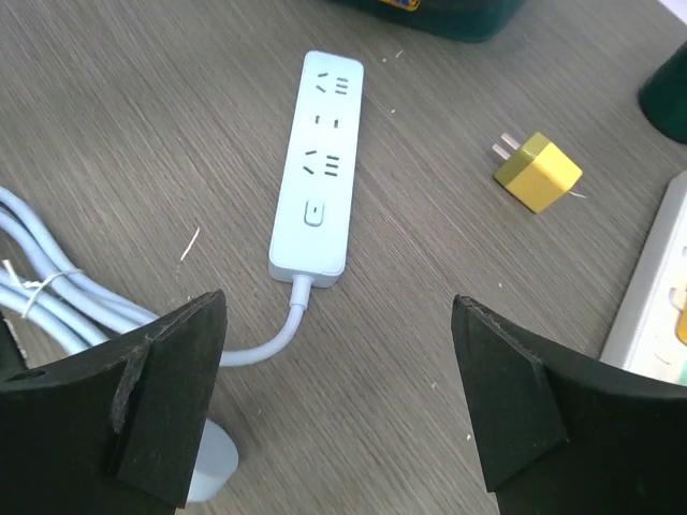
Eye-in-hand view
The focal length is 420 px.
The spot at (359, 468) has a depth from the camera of 22.3 cm.
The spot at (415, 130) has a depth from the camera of 32.8 cm.
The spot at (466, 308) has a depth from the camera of 13.2 cm.
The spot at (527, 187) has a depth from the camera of 30.4 cm.
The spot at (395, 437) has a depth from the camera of 23.3 cm.
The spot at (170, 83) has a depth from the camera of 29.9 cm.
